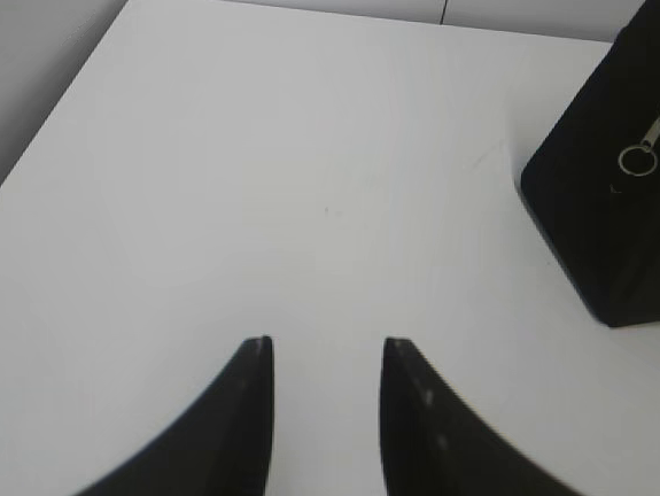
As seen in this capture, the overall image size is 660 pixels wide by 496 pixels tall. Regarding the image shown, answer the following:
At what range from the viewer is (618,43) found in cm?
38.2

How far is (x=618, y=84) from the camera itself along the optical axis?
0.388 m

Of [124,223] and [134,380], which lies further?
[124,223]

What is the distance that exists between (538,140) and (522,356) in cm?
24.0

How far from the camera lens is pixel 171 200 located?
46.3 cm

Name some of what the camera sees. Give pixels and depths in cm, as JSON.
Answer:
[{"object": "zipper", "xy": [644, 146], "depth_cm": 38.9}]

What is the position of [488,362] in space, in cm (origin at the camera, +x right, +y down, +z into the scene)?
(10.8, 7.8, 39.2)

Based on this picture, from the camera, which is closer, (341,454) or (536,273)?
(341,454)

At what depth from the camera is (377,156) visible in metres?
0.515

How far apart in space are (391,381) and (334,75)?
528 mm

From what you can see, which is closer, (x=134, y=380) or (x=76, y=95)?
(x=134, y=380)

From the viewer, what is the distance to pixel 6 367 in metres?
0.361

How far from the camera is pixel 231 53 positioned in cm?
60.3

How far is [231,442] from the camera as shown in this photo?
79 mm

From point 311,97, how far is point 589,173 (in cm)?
27.0

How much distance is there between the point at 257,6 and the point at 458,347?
481 millimetres

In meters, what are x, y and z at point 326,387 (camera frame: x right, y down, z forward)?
(-0.002, 0.091, 0.371)

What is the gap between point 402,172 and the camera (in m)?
0.504
